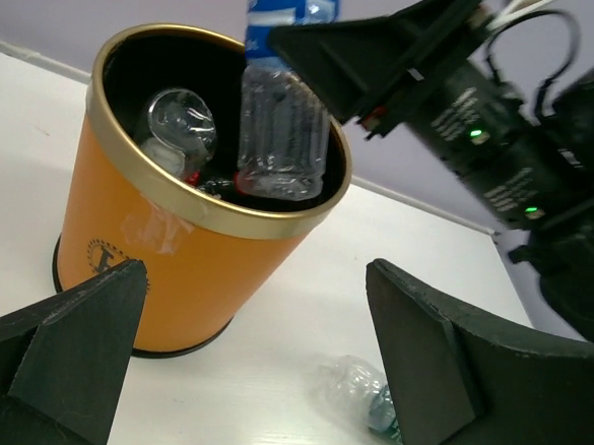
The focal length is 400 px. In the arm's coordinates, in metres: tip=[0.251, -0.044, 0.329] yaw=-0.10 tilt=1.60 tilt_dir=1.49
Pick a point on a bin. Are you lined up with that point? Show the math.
Bin: pixel (209, 250)
Where the gripper would land if it went straight down: (111, 442)
Offset right in the image ~ 0.014 m
Offset up in the image ~ 0.086 m
Image right, in the arm's axes = (cos(yaw), sin(yaw)) = (cos(-0.10), sin(-0.10)) = (0.995, -0.100)
Image up, in the arm's axes = (-sin(yaw), cos(yaw)) = (0.100, 0.995)
Move = offset right * image right + offset up * image up = 0.014 * (0.995, -0.100) + 0.086 * (0.100, 0.995) = (0.023, 0.084) m
Goal = tip + move = (0.251, -0.044) + (0.023, 0.084) = (0.274, 0.040) m
Length of the move = sqrt(0.023**2 + 0.084**2) = 0.087 m
Lined up (within 0.02 m)? 0.087 >= 0.02, so no
